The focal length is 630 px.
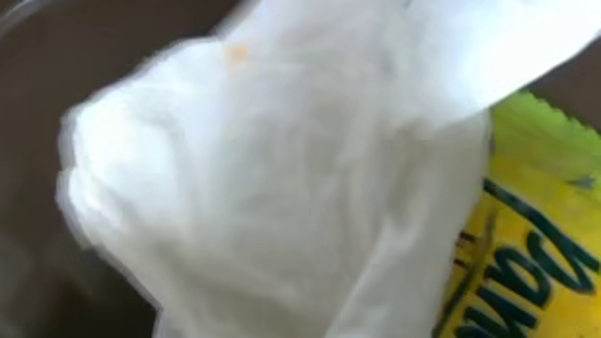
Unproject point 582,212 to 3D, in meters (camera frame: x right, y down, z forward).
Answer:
(0.043, 0.007, 0.095)

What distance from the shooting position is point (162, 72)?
0.109 m

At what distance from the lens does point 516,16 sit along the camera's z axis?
0.105 metres

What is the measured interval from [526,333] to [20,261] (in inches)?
3.57

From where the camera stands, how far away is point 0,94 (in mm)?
126

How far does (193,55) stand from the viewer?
0.109 metres

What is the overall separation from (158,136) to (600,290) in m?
0.073

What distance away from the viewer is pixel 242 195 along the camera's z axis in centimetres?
10.2

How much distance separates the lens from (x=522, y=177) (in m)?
0.099

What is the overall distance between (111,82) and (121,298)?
0.041 metres

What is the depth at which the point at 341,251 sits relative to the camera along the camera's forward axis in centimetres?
9.7

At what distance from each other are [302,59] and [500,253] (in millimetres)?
45

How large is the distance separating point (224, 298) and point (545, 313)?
0.049m

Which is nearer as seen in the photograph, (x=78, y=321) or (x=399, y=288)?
(x=399, y=288)

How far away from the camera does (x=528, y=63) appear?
10.5 cm

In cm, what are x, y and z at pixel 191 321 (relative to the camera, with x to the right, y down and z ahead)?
(-1.7, 2.4, 9.8)

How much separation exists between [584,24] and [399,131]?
0.037 meters

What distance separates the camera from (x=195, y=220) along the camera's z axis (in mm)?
102

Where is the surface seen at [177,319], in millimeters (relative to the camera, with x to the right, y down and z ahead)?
(-19, 24, 98)

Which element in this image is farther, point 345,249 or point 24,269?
point 24,269
